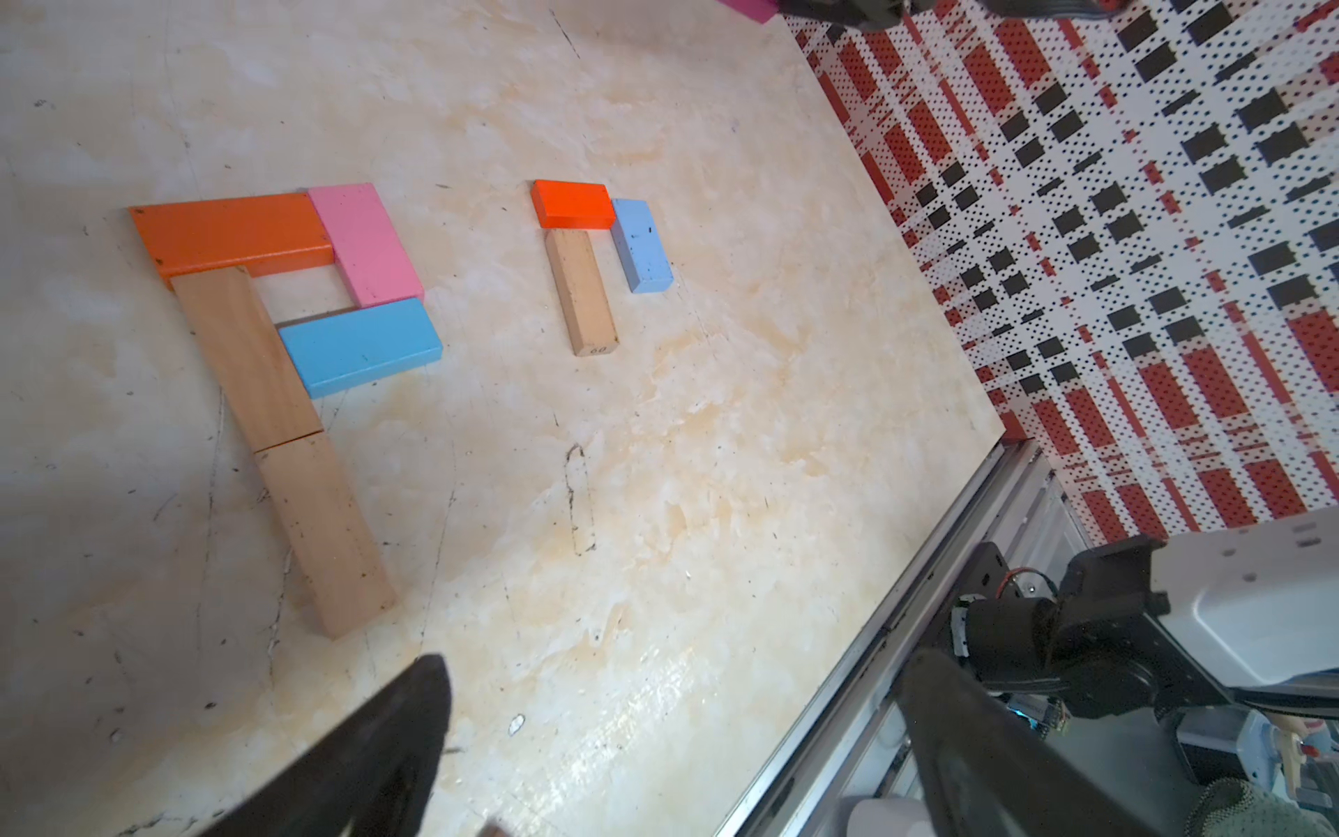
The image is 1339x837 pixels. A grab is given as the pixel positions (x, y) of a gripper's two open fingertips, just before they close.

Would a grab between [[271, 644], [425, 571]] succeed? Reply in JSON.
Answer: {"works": false, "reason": "off_balance"}

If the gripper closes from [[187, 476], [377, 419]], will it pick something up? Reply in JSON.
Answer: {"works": true}

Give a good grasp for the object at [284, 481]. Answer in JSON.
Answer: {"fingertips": [[308, 305], [370, 414]]}

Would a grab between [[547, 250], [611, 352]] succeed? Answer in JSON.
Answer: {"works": false, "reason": "too_narrow"}

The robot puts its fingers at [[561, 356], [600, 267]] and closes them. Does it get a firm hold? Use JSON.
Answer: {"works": false, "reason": "slips"}

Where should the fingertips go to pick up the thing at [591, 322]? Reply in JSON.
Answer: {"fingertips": [[541, 297], [612, 295]]}

